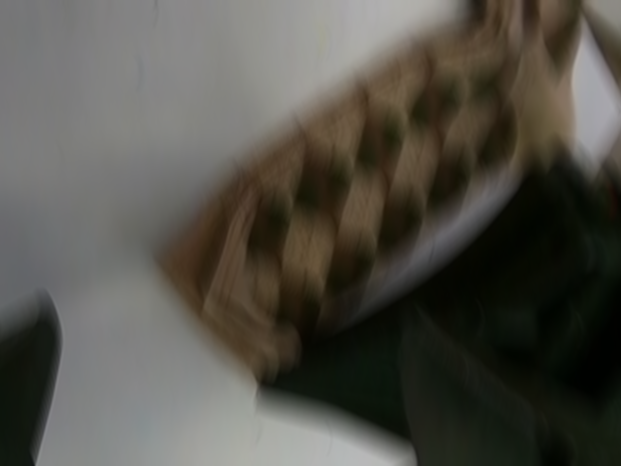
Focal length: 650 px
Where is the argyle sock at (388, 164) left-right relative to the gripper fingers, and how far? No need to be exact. Right by 5 centimetres.
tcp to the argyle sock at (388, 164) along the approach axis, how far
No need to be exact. About 9 centimetres.
